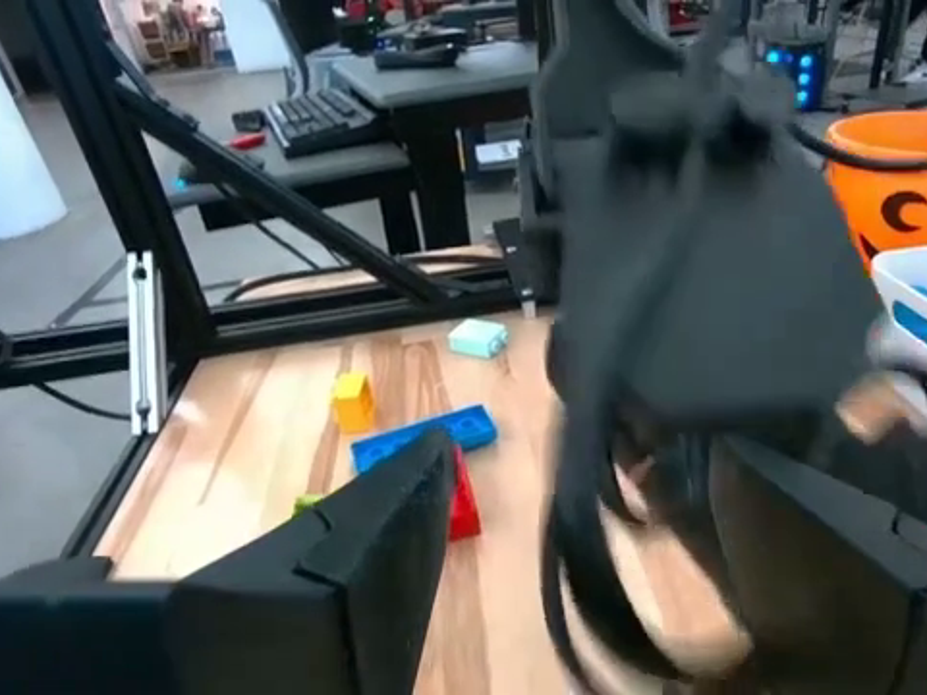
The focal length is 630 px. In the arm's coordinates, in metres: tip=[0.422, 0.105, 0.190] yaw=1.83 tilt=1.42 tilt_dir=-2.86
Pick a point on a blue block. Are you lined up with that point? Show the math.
Blue block: at (470, 423)
Spot straight below the gripper: below the image
Offset right in the image ≈ -0.071 m
Offset up in the image ≈ 0.270 m
Image right, in the arm's axes = (cos(yaw), sin(yaw)) = (cos(1.83), sin(1.83)) = (-0.256, 0.967)
Image up, in the arm's axes = (-sin(yaw), cos(yaw)) = (-0.967, -0.256)
Move = offset right × image right + offset up × image up = -0.071 × (-0.256, 0.967) + 0.270 × (-0.967, -0.256) = (-0.243, -0.138) m
Target = tip + move = (0.422, 0.105) + (-0.243, -0.138) = (0.179, -0.033) m
Length of the move = √((-0.243)² + (-0.138)²) = 0.279 m
Lined up (within 0.02 m)? 0.279 ≥ 0.02, so no
